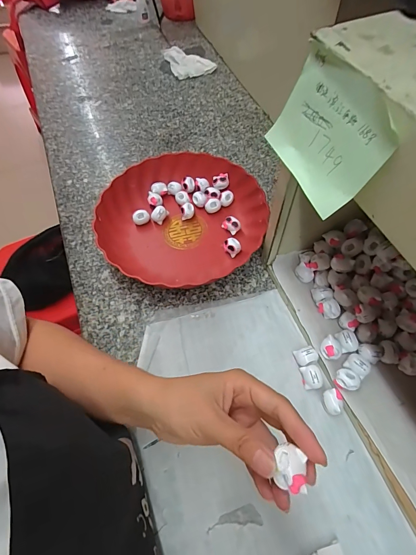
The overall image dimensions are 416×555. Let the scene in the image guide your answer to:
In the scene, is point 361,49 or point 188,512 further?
point 188,512

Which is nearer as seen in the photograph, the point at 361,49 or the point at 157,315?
the point at 361,49

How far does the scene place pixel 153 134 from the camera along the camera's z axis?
61.3 centimetres

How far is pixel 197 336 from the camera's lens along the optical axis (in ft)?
1.285

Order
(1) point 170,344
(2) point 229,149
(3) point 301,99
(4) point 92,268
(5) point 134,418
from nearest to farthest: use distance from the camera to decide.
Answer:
(3) point 301,99 → (5) point 134,418 → (1) point 170,344 → (4) point 92,268 → (2) point 229,149

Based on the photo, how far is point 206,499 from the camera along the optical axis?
30.2 centimetres

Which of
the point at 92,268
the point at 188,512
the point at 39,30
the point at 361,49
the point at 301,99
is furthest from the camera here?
the point at 39,30

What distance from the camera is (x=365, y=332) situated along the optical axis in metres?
0.353

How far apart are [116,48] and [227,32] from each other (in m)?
0.315

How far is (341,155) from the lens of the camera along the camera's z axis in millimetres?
200

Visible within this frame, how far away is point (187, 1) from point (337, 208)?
975mm

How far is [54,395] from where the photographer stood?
239 mm

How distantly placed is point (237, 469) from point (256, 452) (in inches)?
5.83

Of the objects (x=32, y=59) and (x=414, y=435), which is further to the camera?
(x=32, y=59)

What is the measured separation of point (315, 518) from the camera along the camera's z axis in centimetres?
28.9

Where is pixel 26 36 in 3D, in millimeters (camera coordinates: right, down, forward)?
(-557, -738, 936)

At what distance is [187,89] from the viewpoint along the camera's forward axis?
2.272 feet

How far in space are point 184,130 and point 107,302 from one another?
395 mm

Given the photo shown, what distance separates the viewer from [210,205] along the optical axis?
1.564 ft

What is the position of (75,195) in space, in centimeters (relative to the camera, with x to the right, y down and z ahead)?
(-23.2, -14.4, 53.5)

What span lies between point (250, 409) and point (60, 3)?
1346 millimetres

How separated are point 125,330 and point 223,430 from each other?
229 millimetres

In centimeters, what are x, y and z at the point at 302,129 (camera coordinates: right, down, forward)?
(7.0, -11.0, 22.7)
